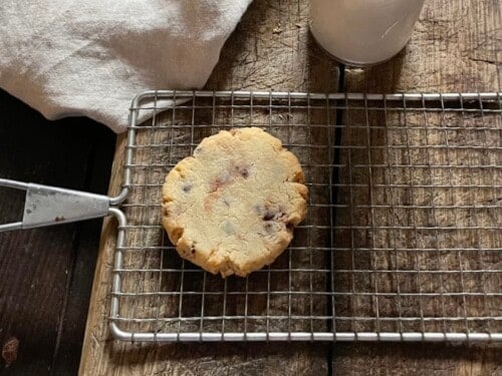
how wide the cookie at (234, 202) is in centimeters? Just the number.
8.2
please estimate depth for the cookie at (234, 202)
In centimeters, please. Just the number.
50.6
